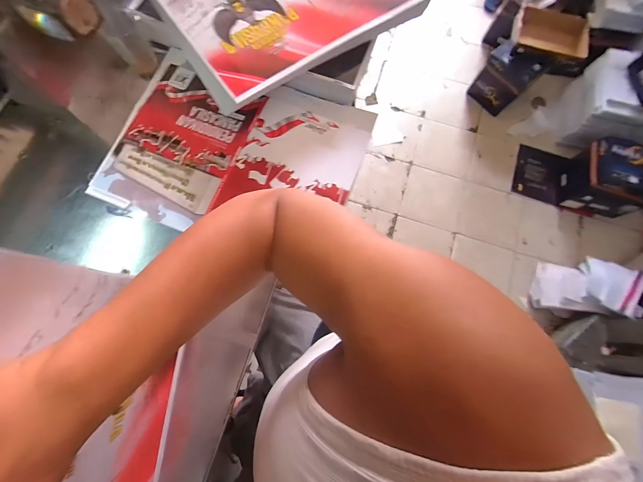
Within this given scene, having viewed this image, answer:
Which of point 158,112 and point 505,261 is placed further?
point 505,261

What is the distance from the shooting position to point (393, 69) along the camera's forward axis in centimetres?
147.3

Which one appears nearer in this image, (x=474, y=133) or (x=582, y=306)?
(x=582, y=306)

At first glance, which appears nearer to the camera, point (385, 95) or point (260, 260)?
point (260, 260)

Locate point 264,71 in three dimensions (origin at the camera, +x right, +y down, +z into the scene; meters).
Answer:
(-0.096, -0.284, 0.471)

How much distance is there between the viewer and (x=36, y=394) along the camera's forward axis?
16.3cm

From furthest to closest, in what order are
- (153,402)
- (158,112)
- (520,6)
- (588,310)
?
(520,6) > (588,310) > (158,112) > (153,402)

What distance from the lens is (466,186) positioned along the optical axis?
137.6 cm

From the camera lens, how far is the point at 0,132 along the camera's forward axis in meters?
0.627

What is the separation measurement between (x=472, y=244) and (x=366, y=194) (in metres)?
0.521

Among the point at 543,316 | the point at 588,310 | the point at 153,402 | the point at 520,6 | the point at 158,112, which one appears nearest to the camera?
the point at 153,402

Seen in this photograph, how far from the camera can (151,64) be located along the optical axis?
54.7 cm

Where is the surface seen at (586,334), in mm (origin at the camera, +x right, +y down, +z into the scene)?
(909, 322, 966)

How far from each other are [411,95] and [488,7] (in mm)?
676

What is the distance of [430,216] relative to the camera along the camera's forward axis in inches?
53.88

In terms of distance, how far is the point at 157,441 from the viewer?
397 millimetres

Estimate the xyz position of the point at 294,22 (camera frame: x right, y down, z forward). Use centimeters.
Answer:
(-4.6, -37.9, 48.8)

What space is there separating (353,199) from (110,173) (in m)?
1.014

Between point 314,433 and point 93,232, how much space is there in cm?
51.0

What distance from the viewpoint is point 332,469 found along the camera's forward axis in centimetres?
17.4

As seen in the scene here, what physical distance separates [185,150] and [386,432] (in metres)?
0.533

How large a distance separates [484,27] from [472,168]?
724mm

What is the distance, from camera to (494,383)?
0.447 ft
